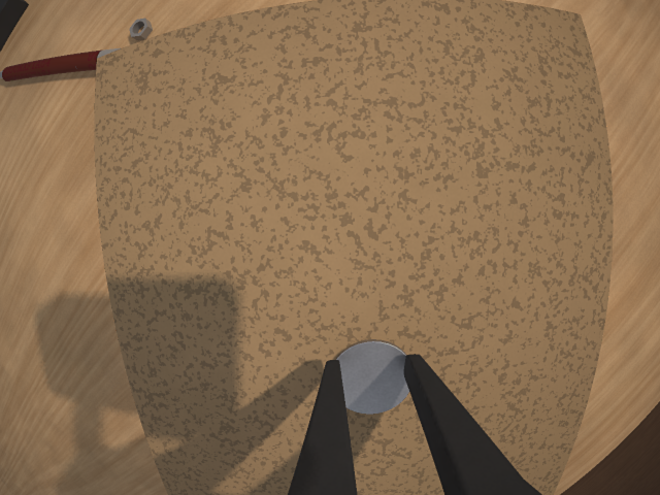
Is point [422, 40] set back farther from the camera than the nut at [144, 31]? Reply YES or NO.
NO.
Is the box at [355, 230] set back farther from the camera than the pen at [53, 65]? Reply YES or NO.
NO.
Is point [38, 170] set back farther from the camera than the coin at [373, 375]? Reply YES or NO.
YES.
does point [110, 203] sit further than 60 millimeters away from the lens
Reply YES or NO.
YES.
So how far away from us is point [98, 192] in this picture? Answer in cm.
9.5 centimeters.
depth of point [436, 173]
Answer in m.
0.088 meters.
